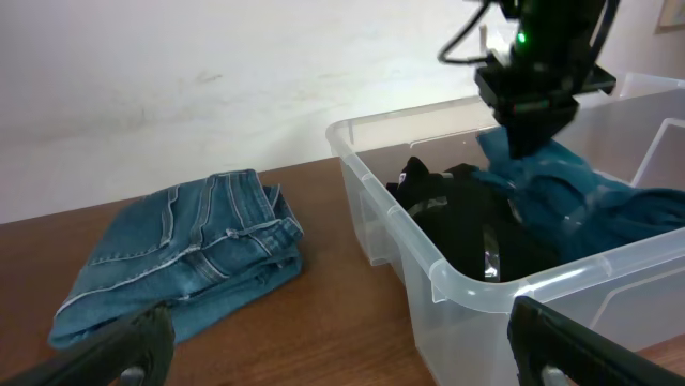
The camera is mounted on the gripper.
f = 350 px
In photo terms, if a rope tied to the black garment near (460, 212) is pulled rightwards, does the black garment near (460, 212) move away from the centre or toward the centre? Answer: Away from the centre
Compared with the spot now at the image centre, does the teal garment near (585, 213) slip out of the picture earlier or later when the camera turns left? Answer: Earlier
